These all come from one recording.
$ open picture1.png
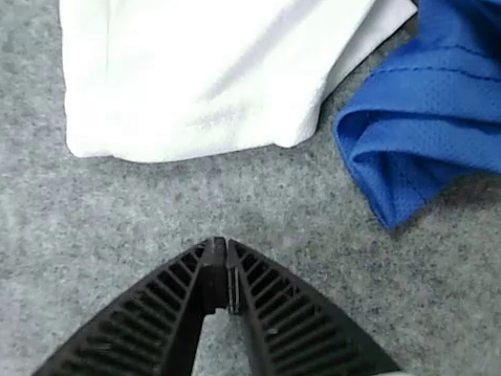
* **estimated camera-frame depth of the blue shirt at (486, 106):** 11.6 cm.
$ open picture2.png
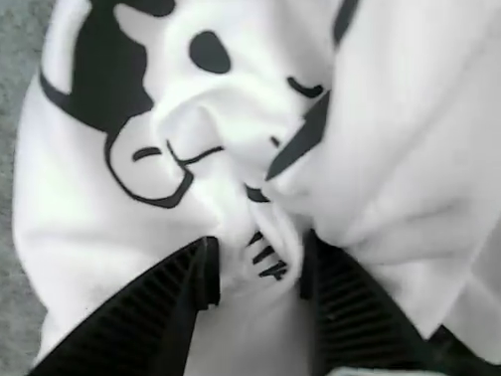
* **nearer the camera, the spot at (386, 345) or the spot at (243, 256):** The spot at (386, 345).
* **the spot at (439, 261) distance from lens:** 12.1 cm.
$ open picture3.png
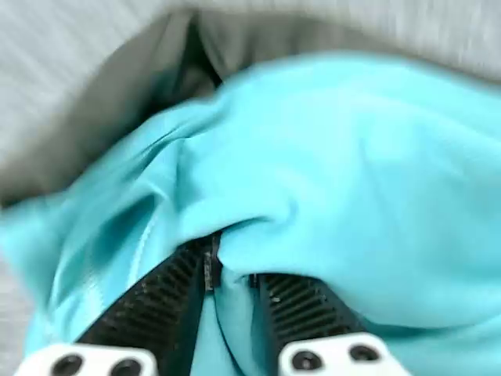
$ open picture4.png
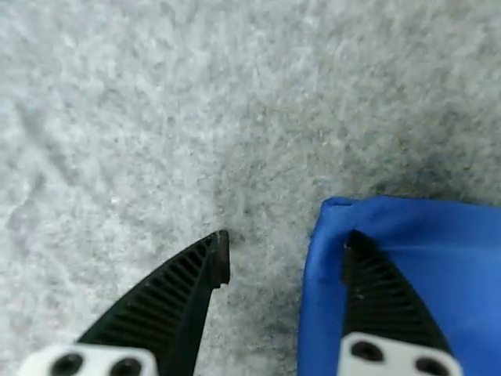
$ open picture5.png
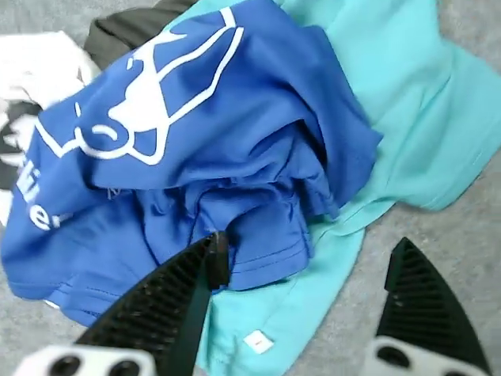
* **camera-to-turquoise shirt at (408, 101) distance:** 26.5 cm.
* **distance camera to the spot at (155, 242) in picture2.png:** 12.6 cm.
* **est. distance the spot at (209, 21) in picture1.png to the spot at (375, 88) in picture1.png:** 4.9 cm.
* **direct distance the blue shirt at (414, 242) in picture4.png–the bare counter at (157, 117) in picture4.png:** 9.1 cm.
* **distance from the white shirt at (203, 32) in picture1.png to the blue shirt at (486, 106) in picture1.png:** 7.5 cm.
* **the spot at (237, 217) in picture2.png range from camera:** 12.3 cm.
